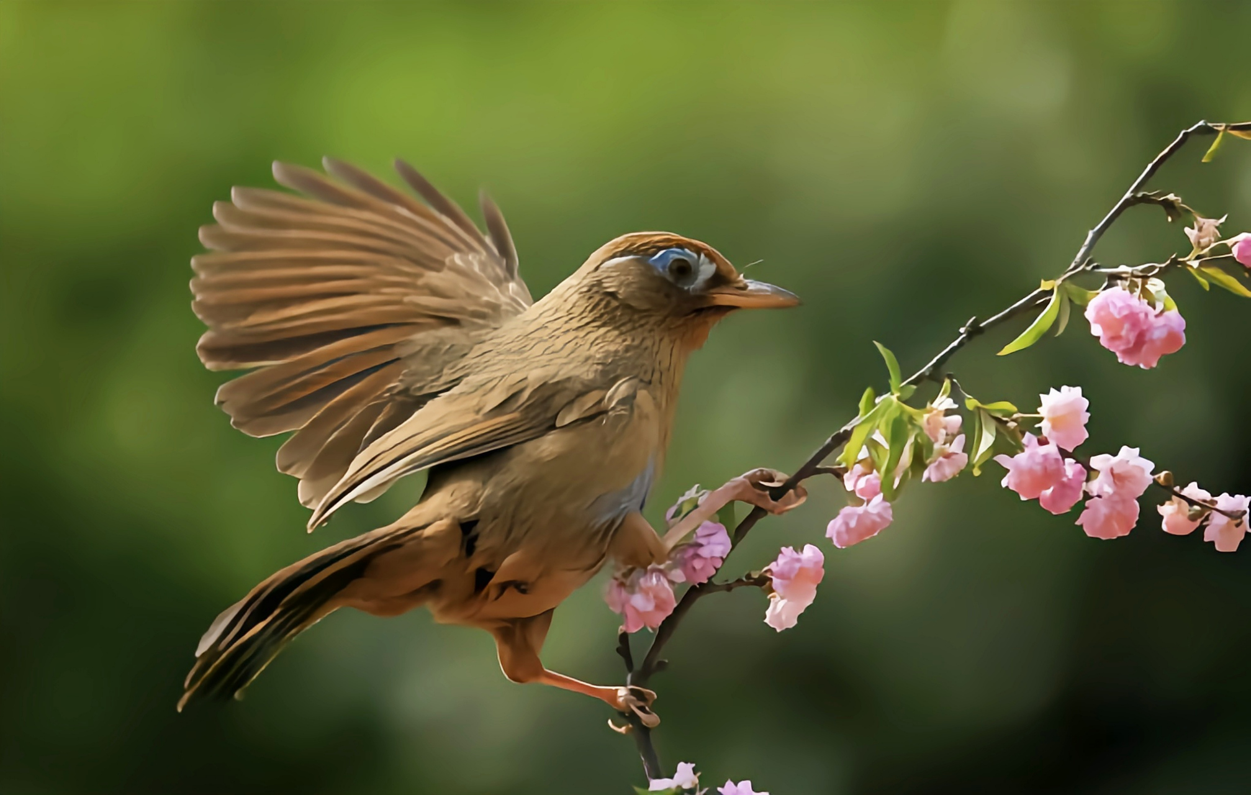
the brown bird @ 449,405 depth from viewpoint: 0.420 metres
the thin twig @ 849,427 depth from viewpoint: 0.404 metres
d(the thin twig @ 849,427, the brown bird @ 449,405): 0.099 metres
